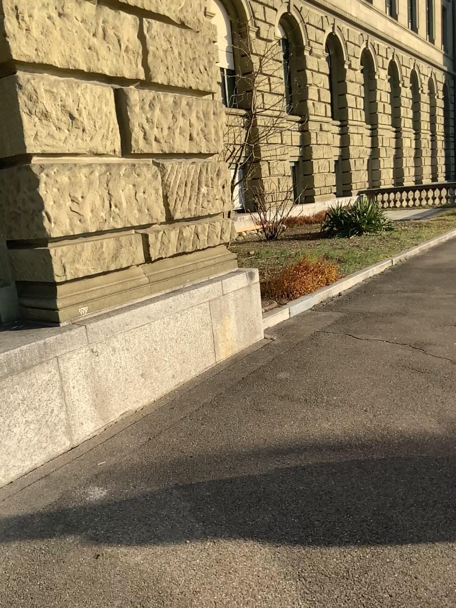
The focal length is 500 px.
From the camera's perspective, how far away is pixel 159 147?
12.5 ft

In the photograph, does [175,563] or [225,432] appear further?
[225,432]

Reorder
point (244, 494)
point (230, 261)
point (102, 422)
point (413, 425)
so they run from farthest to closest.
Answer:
1. point (230, 261)
2. point (102, 422)
3. point (413, 425)
4. point (244, 494)

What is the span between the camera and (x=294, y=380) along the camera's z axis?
12.5 feet

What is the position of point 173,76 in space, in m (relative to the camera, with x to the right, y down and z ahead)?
(-0.42, -1.72, 3.92)

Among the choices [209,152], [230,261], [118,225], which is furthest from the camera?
[230,261]

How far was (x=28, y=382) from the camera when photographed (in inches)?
112

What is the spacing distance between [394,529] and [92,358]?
2.00 meters

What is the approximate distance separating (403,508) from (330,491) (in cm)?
34

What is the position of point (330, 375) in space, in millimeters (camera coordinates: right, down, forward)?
(788, 595, 3850)

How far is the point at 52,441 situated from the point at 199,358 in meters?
1.48

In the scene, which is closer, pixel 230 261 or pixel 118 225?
pixel 118 225

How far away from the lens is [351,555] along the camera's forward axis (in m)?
2.04

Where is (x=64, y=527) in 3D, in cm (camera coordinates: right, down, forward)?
(-76, 107, 235)

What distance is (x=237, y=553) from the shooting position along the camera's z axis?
2.10 metres

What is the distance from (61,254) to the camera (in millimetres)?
3162

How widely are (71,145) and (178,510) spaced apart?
2266mm

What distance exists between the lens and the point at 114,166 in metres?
3.49

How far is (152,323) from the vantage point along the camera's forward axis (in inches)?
144

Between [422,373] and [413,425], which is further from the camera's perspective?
[422,373]

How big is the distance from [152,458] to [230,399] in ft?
2.83

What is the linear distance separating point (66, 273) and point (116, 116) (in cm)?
118

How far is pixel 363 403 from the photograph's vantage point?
3344 mm
